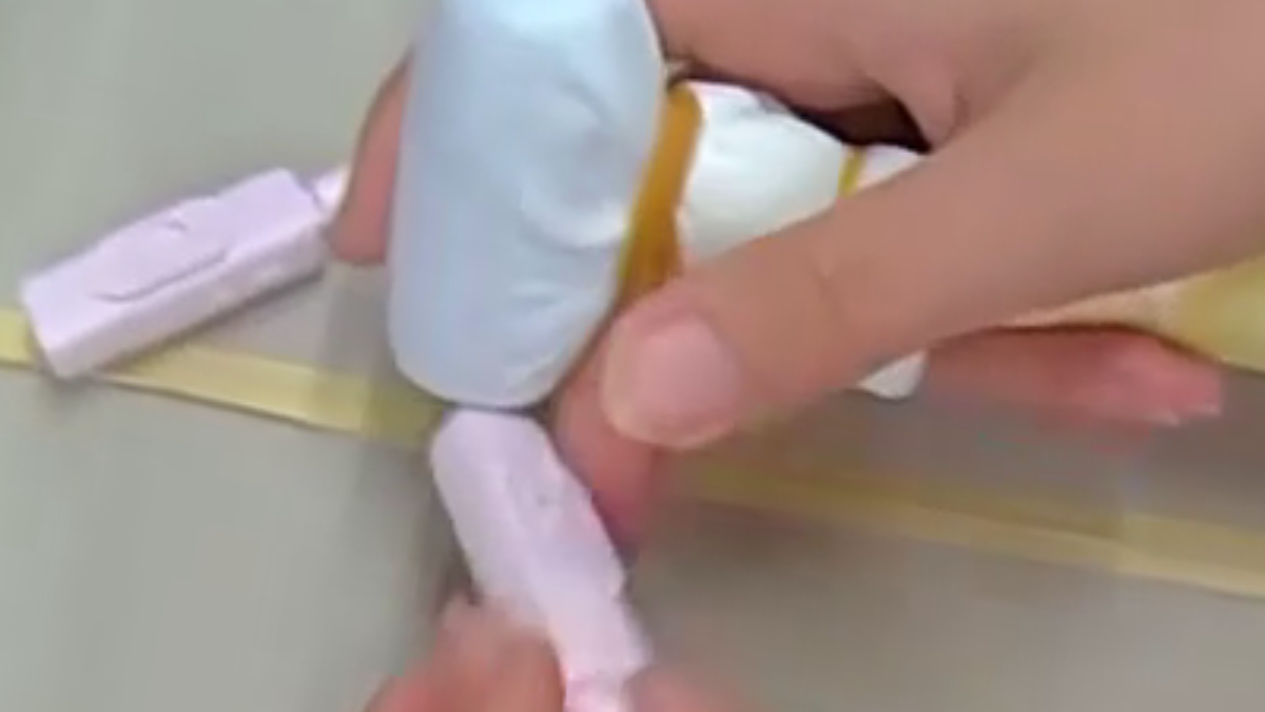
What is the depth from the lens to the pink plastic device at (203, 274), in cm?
31.7
